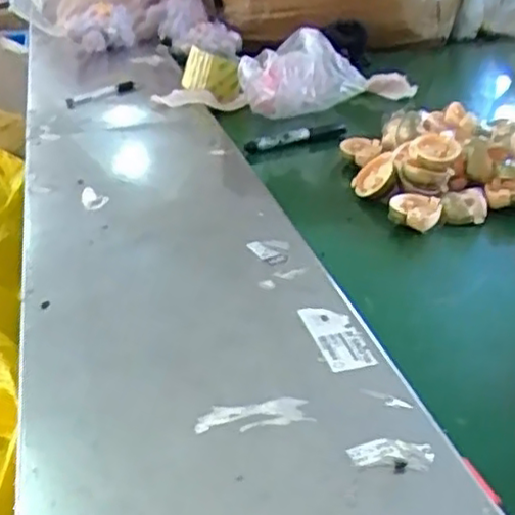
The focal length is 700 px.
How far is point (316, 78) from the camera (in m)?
0.949
